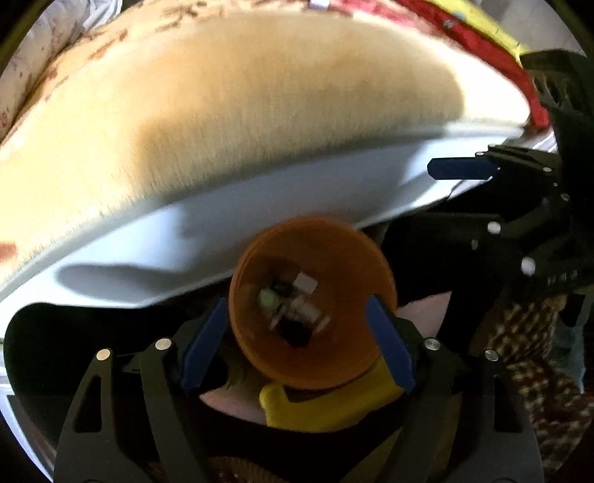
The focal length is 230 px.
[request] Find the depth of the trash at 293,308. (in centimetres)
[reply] 49.8 cm.
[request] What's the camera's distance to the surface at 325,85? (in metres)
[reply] 0.109 m.
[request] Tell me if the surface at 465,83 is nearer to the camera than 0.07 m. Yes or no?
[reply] No.
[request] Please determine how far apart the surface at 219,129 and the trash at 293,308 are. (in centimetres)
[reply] 44.6 cm.
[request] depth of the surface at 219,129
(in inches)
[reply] 4.0 in.
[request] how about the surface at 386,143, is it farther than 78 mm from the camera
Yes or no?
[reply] Yes.
